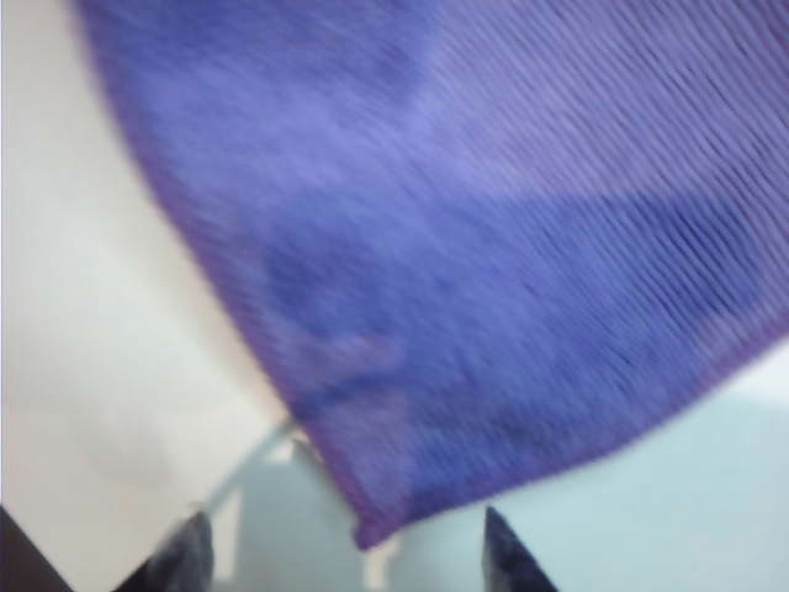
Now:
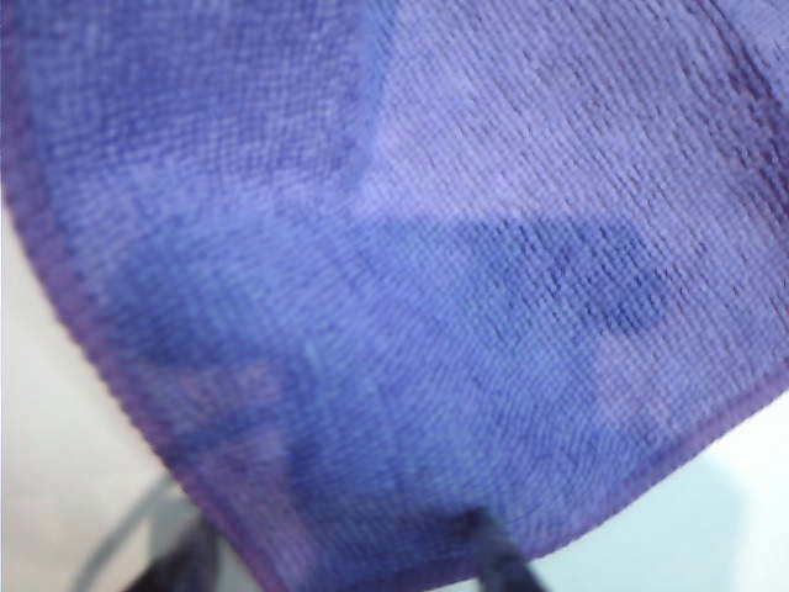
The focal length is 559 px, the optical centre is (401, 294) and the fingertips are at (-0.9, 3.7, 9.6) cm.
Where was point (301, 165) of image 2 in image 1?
[359, 78]
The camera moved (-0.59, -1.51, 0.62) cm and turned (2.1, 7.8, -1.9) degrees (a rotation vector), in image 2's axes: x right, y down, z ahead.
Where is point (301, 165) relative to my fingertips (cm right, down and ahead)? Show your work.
In image 1: (359, 78)
Lens distortion: small
Without the rotation = (359, 78) rotated by (-2.1, -7.8, 1.9) degrees = (289, 95)
Shift in y = 95 - 165 = -70 px
Pixels from centre = 95 - 294 = -199 px
Depth = (focal length * move down - pixels from centre * move ahead) / shift = (559 * (-1.51) - (-199) * 0.62) / (-70) = (-844.09 - (-123.38)) / (-70) = -720.71 / (-70) = 10.3 cm
Right of the camera = (x - centre x) * depth / focal length = (301 - 401) * 10.3 / 559 = -1.8 cm
Down from the camera = (y - centre y) * depth / focal length = (165 - 294) * 10.3 / 559 = -2.4 cm
From the fingertips = (right, down, depth) - fingertips = (-1.8, -2.4, 10.3) - (-0.9, 3.7, 9.6) = (-0.9, -6.1, 0.7) cm
Between the fingers? no
